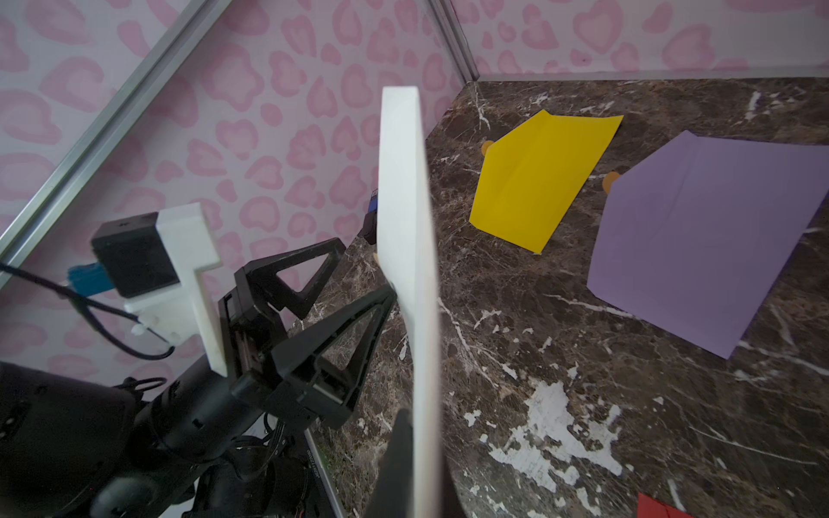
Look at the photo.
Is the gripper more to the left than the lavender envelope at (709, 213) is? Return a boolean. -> True
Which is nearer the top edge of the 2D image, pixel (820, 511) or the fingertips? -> The fingertips
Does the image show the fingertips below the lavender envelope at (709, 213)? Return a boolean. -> True
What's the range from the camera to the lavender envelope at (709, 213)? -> 0.306 m
